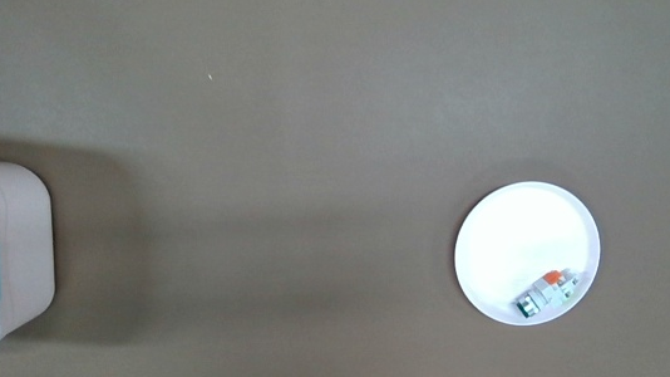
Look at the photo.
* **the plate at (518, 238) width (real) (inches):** 7.3
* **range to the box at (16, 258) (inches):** 20.7
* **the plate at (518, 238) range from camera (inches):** 24.4
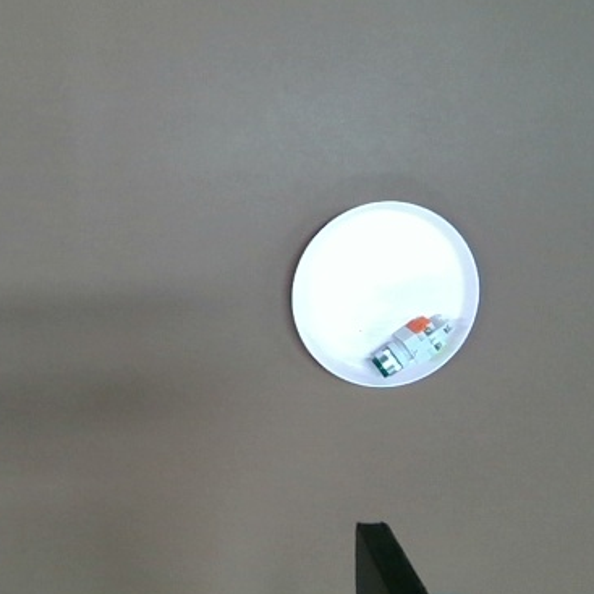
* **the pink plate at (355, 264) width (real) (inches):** 7.4
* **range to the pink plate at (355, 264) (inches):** 24.5
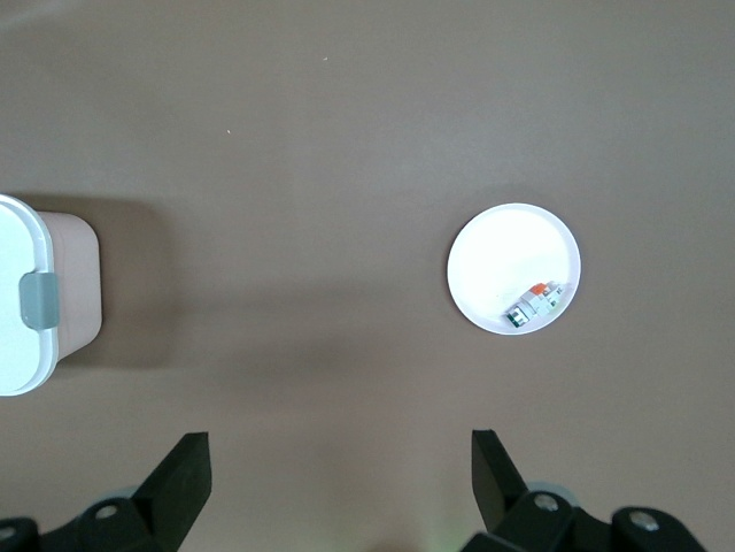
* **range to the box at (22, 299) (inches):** 19.5
